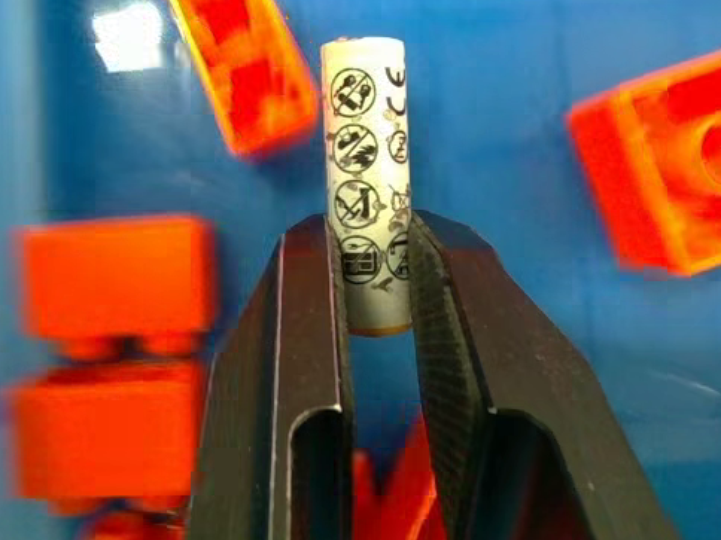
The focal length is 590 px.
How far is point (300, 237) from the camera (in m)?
0.092
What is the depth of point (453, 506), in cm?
7.0
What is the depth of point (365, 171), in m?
0.096
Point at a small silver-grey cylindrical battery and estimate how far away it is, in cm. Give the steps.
Pixel: (364, 70)
Opposite edges: (362, 39), (376, 335)
Apparent size = √((376 − 362)² + (335 − 39)²) = 296 px
Physical size ≈ 4.8 cm
Depth = focal length × physical size ÷ apparent size = 590 × 4.8 ÷ 296 = 9.6 cm
